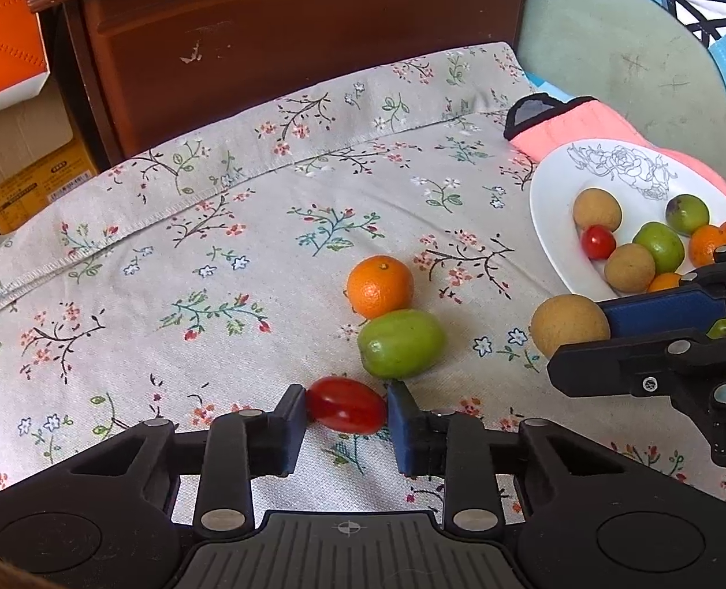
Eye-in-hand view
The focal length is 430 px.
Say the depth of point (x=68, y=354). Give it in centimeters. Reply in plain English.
The depth is 18.0 cm.
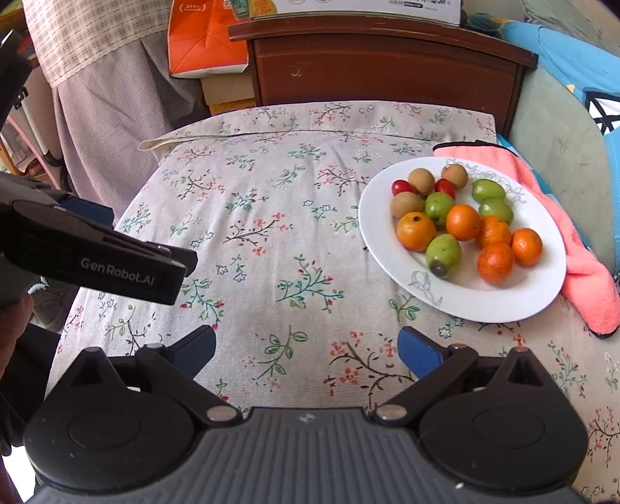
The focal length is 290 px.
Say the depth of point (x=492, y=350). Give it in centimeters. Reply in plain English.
The depth is 16.7 cm.
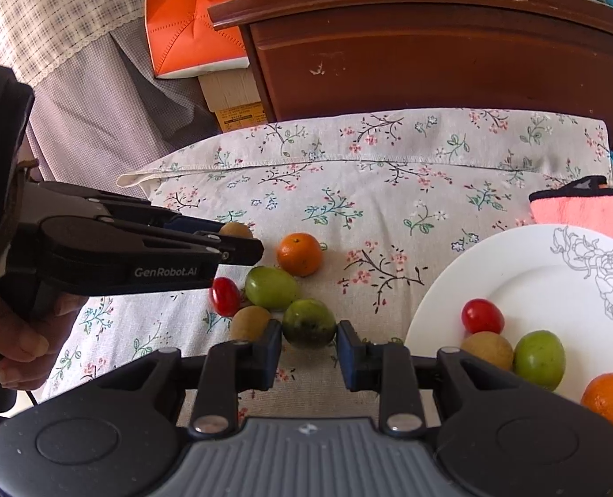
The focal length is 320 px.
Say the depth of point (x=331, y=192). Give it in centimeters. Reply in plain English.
The depth is 28.5 cm.
